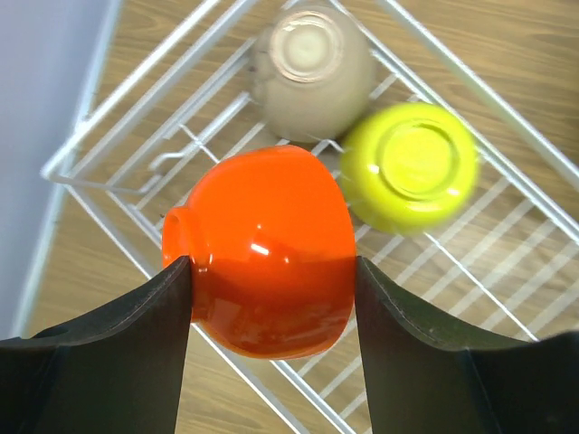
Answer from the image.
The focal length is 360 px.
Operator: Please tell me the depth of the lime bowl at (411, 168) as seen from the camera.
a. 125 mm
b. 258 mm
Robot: b
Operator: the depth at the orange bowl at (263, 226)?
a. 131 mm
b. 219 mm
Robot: a
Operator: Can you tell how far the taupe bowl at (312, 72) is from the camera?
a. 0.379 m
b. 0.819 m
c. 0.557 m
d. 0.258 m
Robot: d
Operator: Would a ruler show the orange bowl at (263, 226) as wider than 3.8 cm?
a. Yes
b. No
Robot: a
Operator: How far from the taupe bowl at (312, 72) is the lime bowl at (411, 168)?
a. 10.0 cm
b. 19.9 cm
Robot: a
